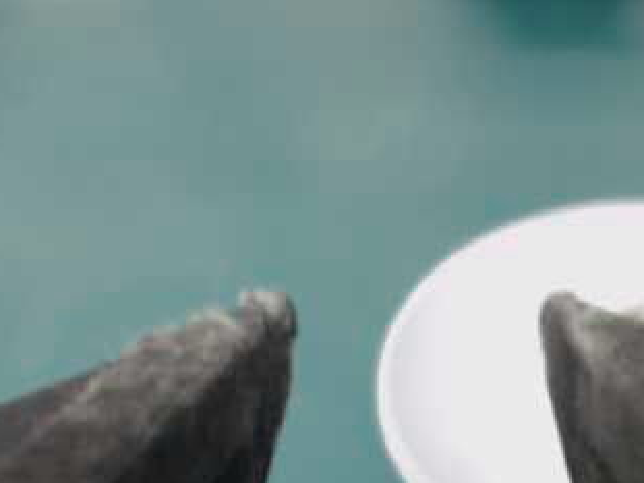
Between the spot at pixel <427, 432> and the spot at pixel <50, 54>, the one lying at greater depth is the spot at pixel <50, 54>.
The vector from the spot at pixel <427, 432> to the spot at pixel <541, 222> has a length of 0.10m.
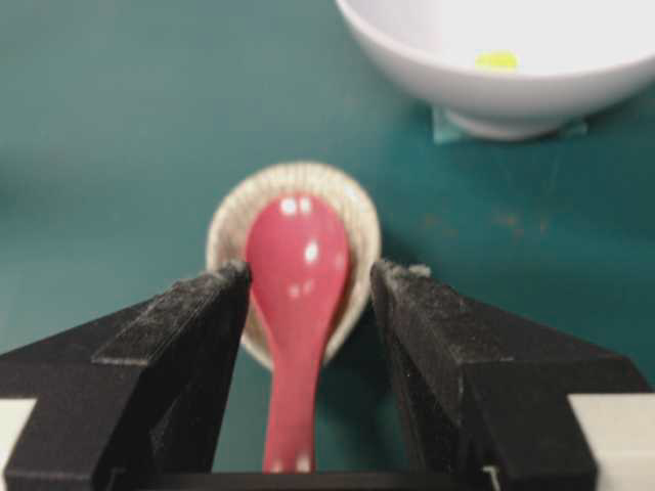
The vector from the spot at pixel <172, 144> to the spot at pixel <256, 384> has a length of 0.14m.
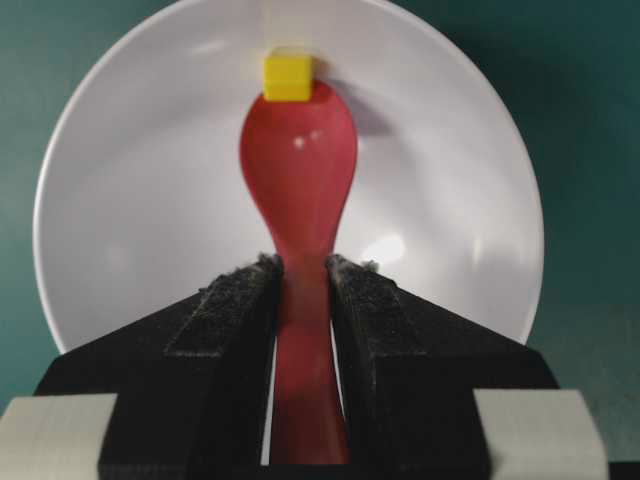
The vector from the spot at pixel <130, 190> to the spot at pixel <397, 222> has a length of 0.10m.
